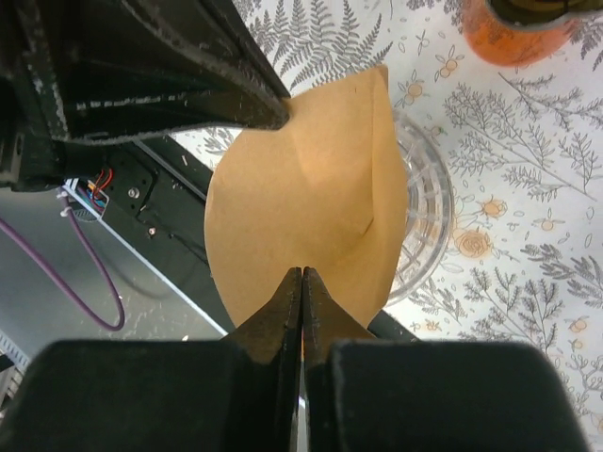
Taking depth into account, the filter near [311, 179] and pixel [201, 81] are 6.5 centimetres apart.
Taking depth into account, pixel [529, 144] and pixel [572, 332] are 18.1 centimetres apart.
Measured in 3D, the distance from pixel [251, 179] to pixel [442, 143] is 24.4 centimetres.
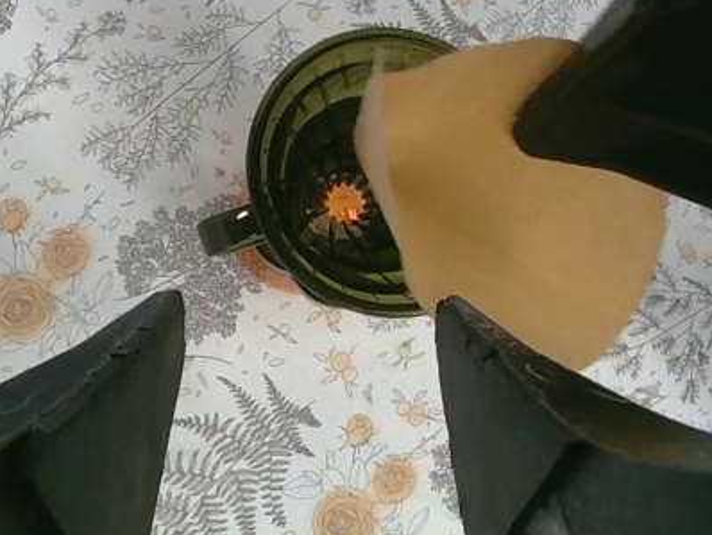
Taking depth into account, the coffee filter near [510, 228] and pixel [129, 129] are 29.9 centimetres apart.
Taking depth into account, the dripper near [296, 165] and pixel [278, 186] are 2.4 centimetres apart.
Measured in 3D, the distance from pixel [564, 45] to pixel [530, 93] is 1.8 centimetres.
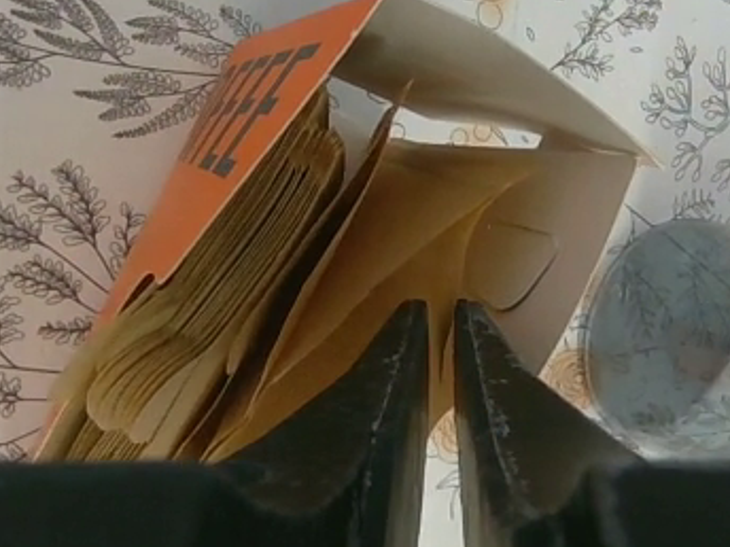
Taking depth into account, the upright coffee filters near [213, 312] and pixel [100, 416] are 2.3 centimetres apart.
Taking depth into account, pixel [724, 92] and pixel [149, 406] are 26.0 centimetres apart.
Measured in 3D, the distance from pixel [323, 238] to pixel [270, 181] is 1.6 centimetres.
